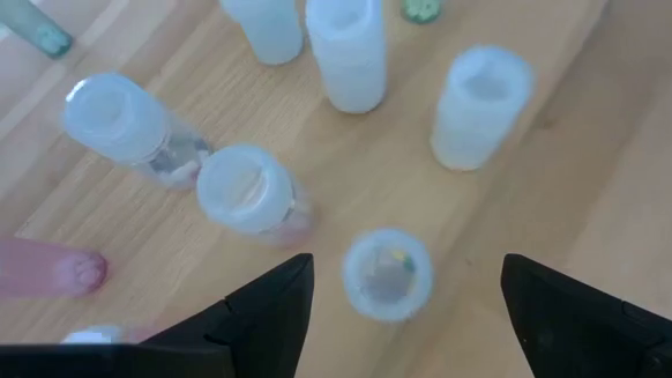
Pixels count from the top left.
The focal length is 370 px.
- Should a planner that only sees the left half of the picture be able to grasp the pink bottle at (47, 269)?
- Yes
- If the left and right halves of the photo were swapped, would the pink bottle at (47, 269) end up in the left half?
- No
